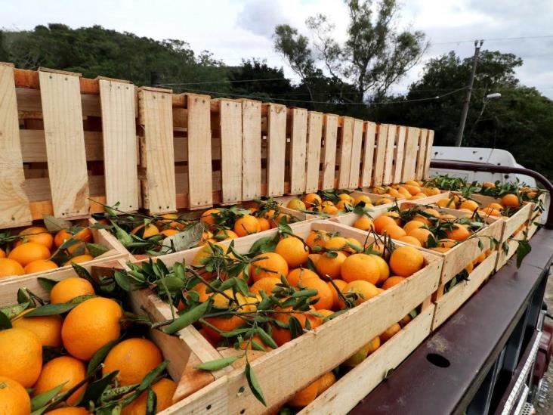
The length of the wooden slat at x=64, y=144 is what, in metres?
about 0.328m

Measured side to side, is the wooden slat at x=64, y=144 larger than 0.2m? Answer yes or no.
no

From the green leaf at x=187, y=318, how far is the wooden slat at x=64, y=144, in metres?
about 0.614m

